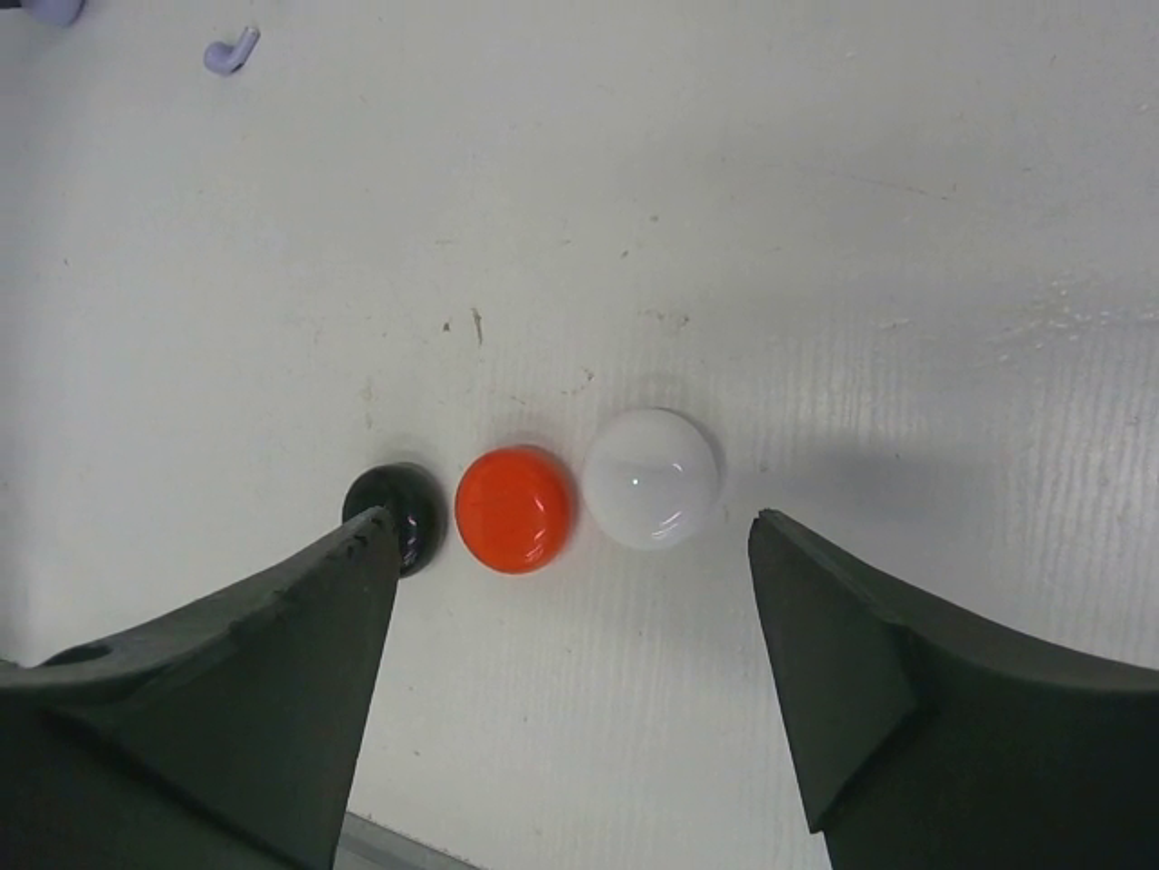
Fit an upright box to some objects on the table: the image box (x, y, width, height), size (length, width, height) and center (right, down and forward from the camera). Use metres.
1. red round button: [455, 446, 119, 129], [0.046, 0.045, 0.020], [-0.022, 0.028, 0.275] m

